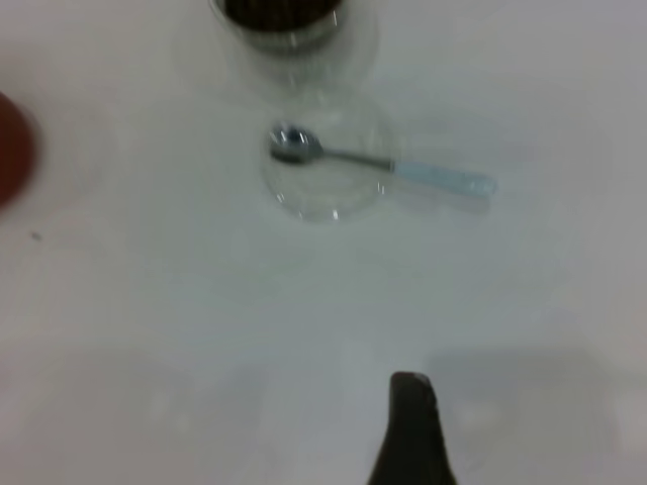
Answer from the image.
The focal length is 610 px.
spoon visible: Yes
